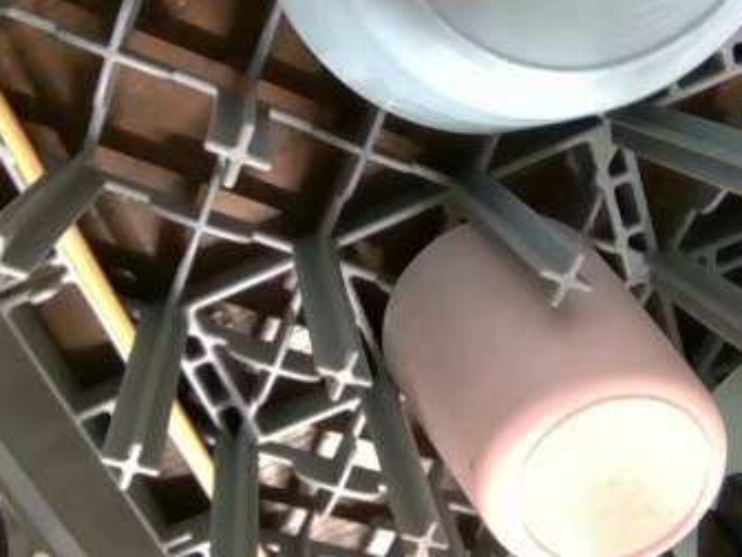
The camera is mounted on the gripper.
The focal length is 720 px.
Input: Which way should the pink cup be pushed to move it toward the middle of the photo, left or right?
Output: left
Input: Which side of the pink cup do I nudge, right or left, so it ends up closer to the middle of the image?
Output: right
